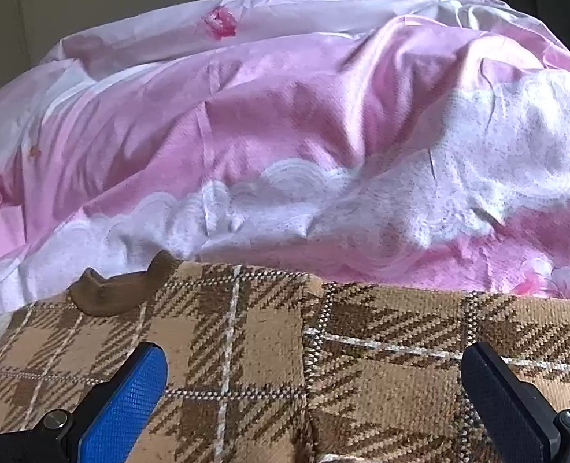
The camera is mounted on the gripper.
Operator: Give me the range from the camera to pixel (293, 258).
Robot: 28.1 cm
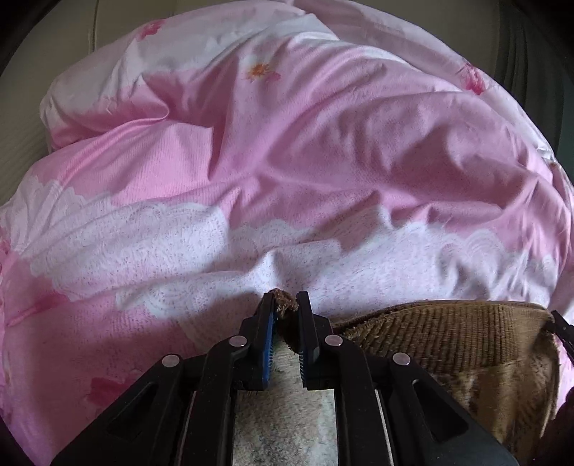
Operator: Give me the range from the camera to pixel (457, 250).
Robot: 15.3 cm
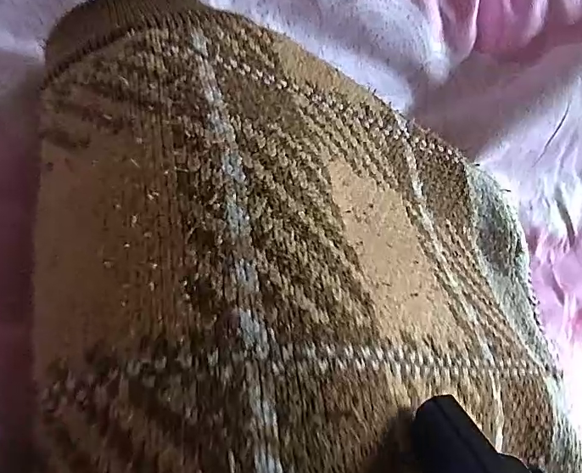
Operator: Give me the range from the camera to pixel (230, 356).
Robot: 9.7 cm
